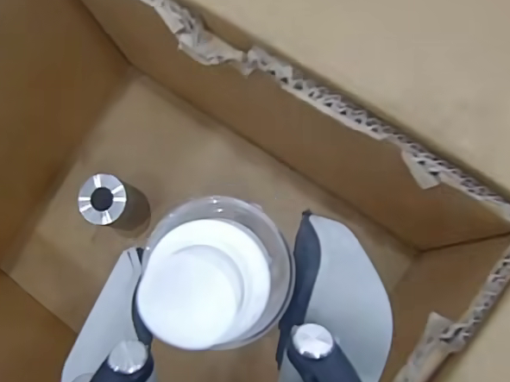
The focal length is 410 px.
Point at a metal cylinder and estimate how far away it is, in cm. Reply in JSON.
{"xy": [107, 203], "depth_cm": 31.0}
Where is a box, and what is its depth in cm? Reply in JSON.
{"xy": [364, 20], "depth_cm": 16.9}
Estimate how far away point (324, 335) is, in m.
0.086
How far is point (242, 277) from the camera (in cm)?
8.7
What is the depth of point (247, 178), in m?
0.333
